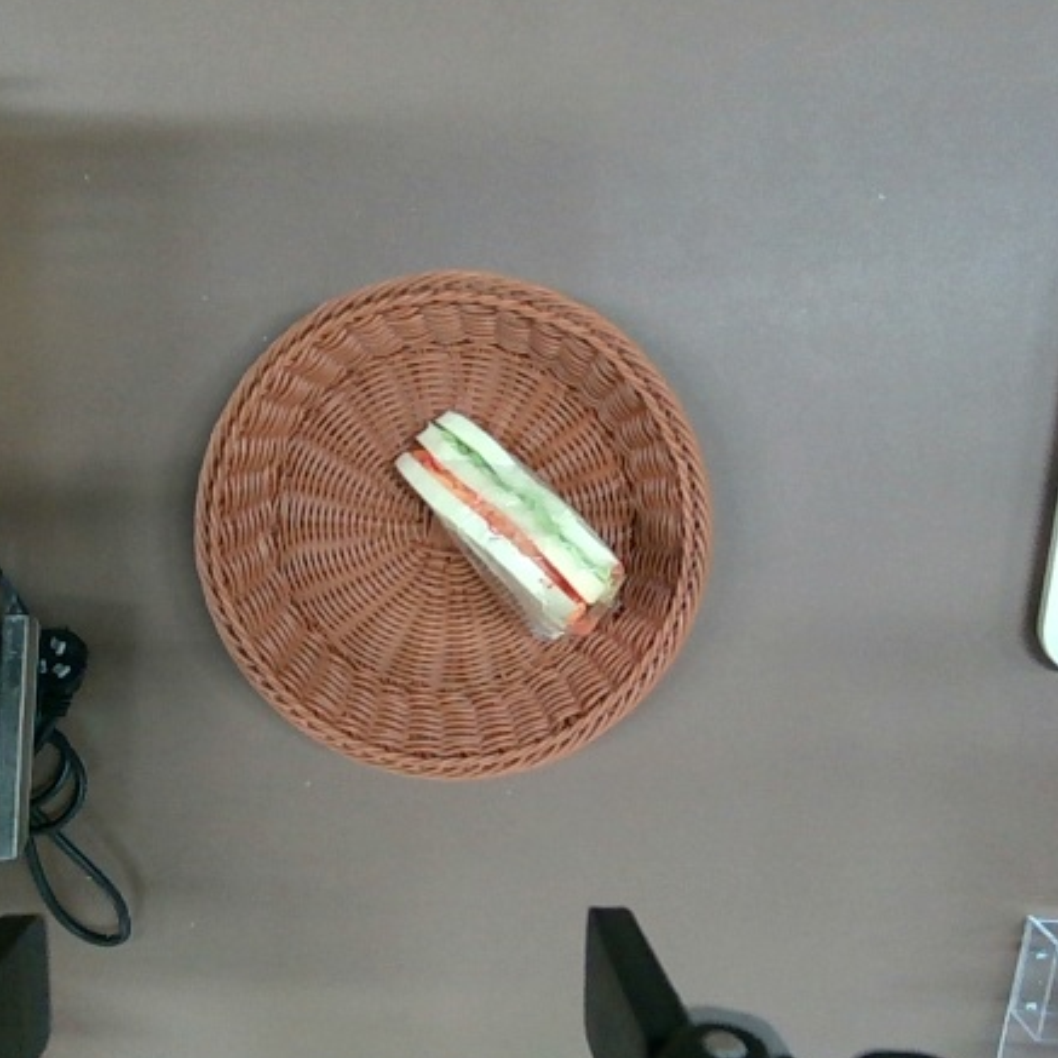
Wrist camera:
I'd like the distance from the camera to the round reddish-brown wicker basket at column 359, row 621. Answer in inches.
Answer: 23.1 inches
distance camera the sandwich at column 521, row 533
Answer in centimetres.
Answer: 48.6 centimetres
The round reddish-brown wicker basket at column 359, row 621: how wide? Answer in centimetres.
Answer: 28.9 centimetres
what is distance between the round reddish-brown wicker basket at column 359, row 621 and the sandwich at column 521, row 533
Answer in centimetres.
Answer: 14.7 centimetres
